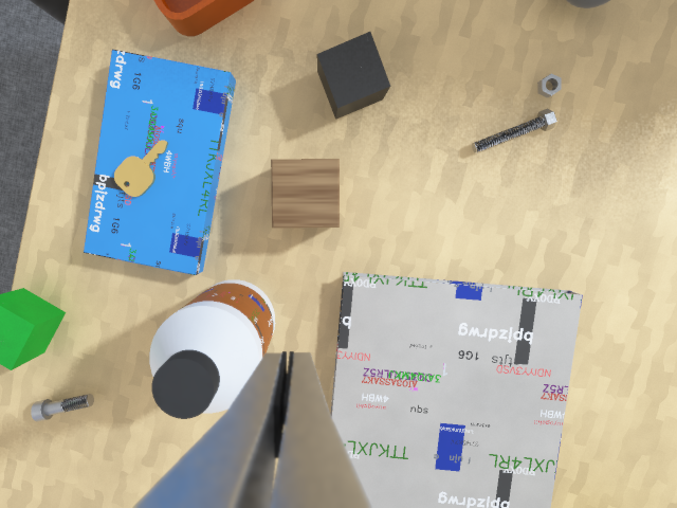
Tell me the distance between the camera and the bolt at (541, 122). Answer in a sentence.
Answer:
I'd say 0.32 m.
What's the distance from my viewpoint to the cube at (305, 193)? Tell me briefly.
Answer:
0.28 m from the camera.
camera to the block at (352, 75) distance pls
Answer in a sentence.
Answer:
The camera is 0.28 m from the block at (352, 75).
At what distance from the camera does point (554, 381) appear? Answer in a sentence.
Answer:
Its depth is about 0.33 m.
Could you estimate how far the key at (139, 171) is from the camera? Tell me briefly.
Answer:
Close to 0.29 m.
Report the depth difference of the box at (181, 171) with respect to the bottle at (211, 348). Answer in a sentence.
Answer:
It's 0.08 m deeper.
So how far away from us is the book at (453, 389) in this picture? Answer in a sentence.
Answer:
It's roughly 0.33 m from the lens.
dist the bottle at (211, 348) to the key at (139, 171)? Tell me briefly.
Answer:
Looks like 0.15 m.
